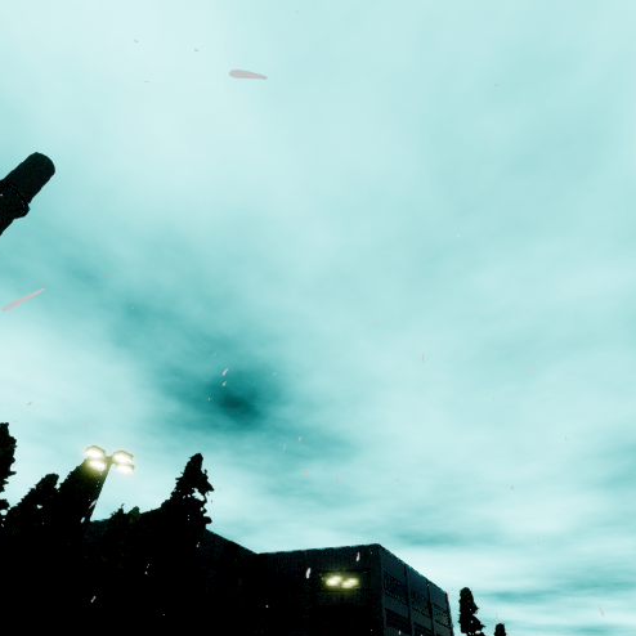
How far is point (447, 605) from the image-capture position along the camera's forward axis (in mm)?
56690

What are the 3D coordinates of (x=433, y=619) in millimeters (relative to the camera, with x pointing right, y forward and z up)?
(14112, 49987, -37765)

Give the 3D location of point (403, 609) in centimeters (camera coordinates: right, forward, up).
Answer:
(921, 4387, -3215)

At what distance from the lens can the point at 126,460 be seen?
18408 millimetres

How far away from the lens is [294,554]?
46957mm

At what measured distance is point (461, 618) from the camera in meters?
69.5

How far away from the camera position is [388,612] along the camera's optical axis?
40.4 meters

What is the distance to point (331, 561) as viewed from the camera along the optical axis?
44.4 meters

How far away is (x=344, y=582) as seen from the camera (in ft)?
111

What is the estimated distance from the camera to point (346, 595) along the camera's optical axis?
4141 cm

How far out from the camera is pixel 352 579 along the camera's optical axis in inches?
1293
